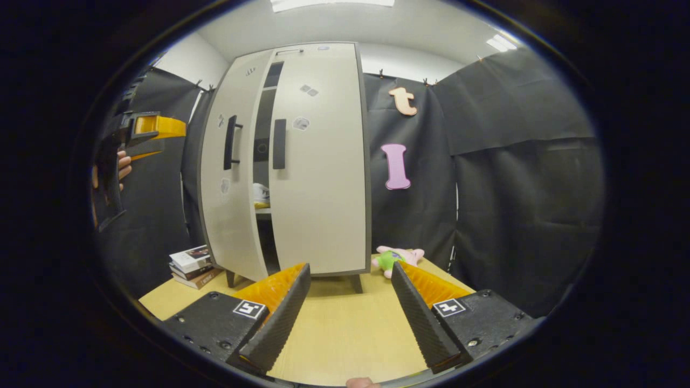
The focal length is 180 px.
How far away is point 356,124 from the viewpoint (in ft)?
1.414

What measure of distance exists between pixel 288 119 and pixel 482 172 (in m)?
1.057

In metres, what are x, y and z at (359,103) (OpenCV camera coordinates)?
(0.039, -0.311, 0.427)

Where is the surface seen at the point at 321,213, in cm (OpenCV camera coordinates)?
(-6.2, 4.2, 43.1)

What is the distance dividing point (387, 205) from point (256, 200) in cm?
74.9

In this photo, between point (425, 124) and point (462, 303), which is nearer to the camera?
point (462, 303)

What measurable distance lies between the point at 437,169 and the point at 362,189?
0.815 metres

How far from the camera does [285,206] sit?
41.2 cm

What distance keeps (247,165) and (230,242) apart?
9.19 inches

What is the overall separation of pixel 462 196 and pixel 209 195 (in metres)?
1.311

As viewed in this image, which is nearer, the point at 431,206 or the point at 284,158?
the point at 284,158

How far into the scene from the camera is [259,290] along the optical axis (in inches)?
3.61

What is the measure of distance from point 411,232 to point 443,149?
677 millimetres

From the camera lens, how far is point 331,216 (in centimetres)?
43.6

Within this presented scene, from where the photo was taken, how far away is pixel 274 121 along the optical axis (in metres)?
0.386

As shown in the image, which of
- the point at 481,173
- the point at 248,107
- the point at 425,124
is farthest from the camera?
the point at 425,124

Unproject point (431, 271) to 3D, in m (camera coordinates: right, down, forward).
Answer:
(0.353, 0.342, 0.594)

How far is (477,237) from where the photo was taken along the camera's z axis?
86.1 cm

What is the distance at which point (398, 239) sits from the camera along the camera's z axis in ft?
3.342

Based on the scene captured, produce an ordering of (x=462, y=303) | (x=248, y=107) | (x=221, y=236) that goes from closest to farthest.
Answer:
(x=462, y=303)
(x=248, y=107)
(x=221, y=236)

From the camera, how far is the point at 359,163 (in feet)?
1.450

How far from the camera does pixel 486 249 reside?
78.2 centimetres

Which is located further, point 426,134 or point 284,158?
point 426,134
